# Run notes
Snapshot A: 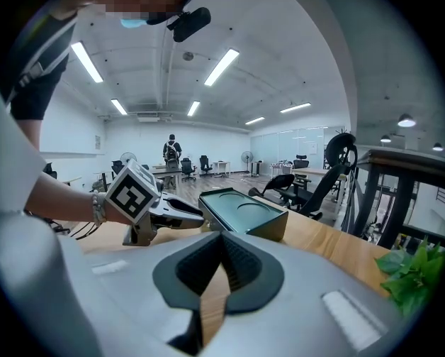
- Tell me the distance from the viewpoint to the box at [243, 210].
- About 269 mm.
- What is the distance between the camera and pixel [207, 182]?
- About 4427 mm.
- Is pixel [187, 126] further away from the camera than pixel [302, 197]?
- Yep.
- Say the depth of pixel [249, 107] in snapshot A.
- About 5045 mm.
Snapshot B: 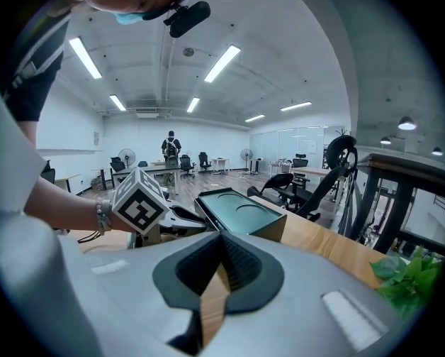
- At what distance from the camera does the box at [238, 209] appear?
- About 288 mm.
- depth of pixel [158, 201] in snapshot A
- About 184 mm.
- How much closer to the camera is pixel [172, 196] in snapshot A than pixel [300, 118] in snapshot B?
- 3790 mm.
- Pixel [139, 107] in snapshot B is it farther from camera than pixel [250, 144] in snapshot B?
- Nope.
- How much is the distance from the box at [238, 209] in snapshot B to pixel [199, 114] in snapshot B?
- About 5906 mm.
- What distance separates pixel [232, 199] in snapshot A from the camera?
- About 344 mm.
